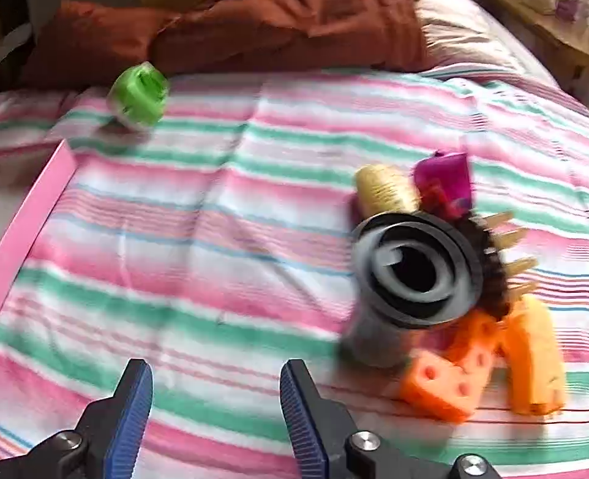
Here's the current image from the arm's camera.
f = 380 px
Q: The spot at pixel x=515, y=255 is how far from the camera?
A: 24.2cm.
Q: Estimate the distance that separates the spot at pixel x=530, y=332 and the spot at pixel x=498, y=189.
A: 14.5cm.
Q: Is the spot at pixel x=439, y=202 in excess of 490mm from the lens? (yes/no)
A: No.
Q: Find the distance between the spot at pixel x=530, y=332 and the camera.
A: 17.6cm.
